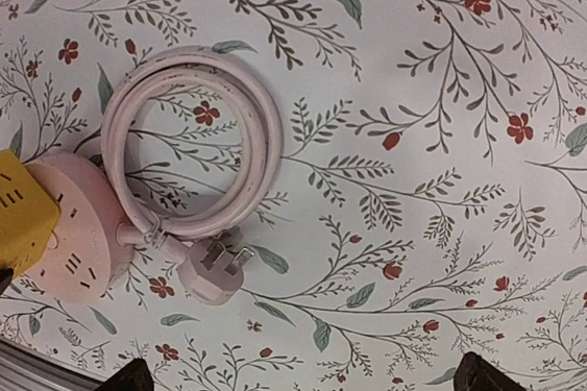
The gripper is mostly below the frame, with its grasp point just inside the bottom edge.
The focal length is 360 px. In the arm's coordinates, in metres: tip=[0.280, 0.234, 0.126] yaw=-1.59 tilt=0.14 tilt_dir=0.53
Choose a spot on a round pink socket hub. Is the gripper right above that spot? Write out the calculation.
Round pink socket hub: pixel (83, 258)
Where the gripper would land: (316, 227)
Offset right in the picture ≈ -0.139 m
Offset up in the picture ≈ -0.011 m
Picture right, in the arm's axes = (cos(yaw), sin(yaw)) = (cos(-1.59), sin(-1.59)) = (-0.019, -1.000)
Picture up, in the arm's axes = (-sin(yaw), cos(yaw)) = (1.000, -0.019)
Move = offset right * picture right + offset up * picture up = -0.139 * (-0.019, -1.000) + (-0.011) * (1.000, -0.019) = (-0.008, 0.139) m
Goal = tip + move = (0.280, 0.234) + (-0.008, 0.139) = (0.272, 0.373) m
Length of the move = sqrt((-0.008)^2 + 0.139^2) = 0.139 m
Lined up (within 0.02 m)? 0.139 >= 0.02, so no
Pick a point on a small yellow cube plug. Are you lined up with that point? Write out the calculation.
Small yellow cube plug: pixel (11, 216)
Where the gripper would land: (316, 227)
Offset right in the picture ≈ -0.156 m
Offset up in the picture ≈ 0.028 m
Picture right, in the arm's axes = (cos(yaw), sin(yaw)) = (cos(-1.59), sin(-1.59)) = (-0.019, -1.000)
Picture up, in the arm's axes = (-sin(yaw), cos(yaw)) = (1.000, -0.019)
Move = offset right * picture right + offset up * picture up = -0.156 * (-0.019, -1.000) + 0.028 * (1.000, -0.019) = (0.031, 0.155) m
Goal = tip + move = (0.280, 0.234) + (0.031, 0.155) = (0.311, 0.389) m
Length of the move = sqrt(0.031^2 + 0.155^2) = 0.158 m
Lined up (within 0.02 m)? 0.158 >= 0.02, so no
